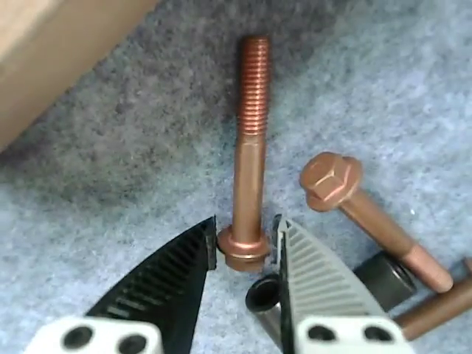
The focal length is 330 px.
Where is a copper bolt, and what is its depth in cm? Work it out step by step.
Location: (251, 147)
Edges: (243, 270), (245, 38)
Span in the image = √((245 - 243)² + (270 - 38)²) = 232 px
True span ≈ 7.1 cm
Depth = focal length × true span / span in the image = 330 × 7.1 / 232 = 10.1 cm
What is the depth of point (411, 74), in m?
0.10
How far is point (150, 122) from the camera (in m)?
0.11
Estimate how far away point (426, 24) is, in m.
0.09
